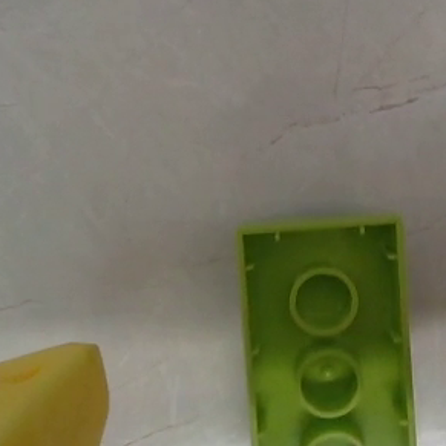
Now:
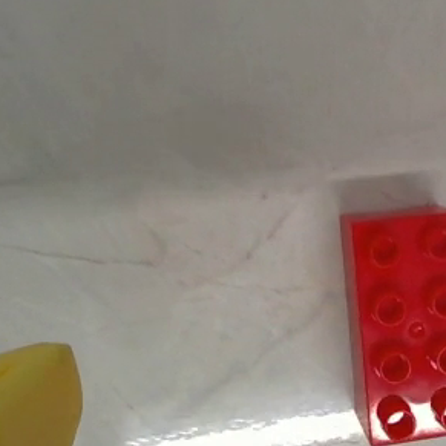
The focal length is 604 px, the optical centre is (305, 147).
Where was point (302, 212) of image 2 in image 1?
out of view
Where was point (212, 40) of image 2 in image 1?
[121, 362]
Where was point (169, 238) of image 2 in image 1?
out of view
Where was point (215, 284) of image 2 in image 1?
out of view
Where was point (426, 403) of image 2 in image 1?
out of view
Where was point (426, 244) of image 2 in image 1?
out of view
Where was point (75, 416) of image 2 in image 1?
on the gripper
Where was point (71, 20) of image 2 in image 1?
out of view
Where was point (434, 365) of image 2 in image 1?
out of view
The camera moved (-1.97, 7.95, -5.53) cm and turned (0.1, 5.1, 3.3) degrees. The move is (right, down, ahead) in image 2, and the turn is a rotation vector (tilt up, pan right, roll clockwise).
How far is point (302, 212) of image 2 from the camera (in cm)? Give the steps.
Same point in image 1: out of view, so can't triangulate
Estimated depth ~ 18.2 cm
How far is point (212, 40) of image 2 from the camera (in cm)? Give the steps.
Same point in image 1: (121, 362)
Lens distortion: small
Corrected for the turn = (121, 362) rotated by (-0.1, -5.1, -3.3) degrees = (74, 382)
Disparity in y = 382 - 40 = 342 px
Pixels from centre = 382 - 147 = 235 px
Depth = (focal length * move down - pixels from centre * move ahead) / disparity = (604 * 7.95 - 235 * (-5.53)) / 342 = (4801.8 - (-1299.55)) / 342 = 6101.35 / 342 = 17.8 cm
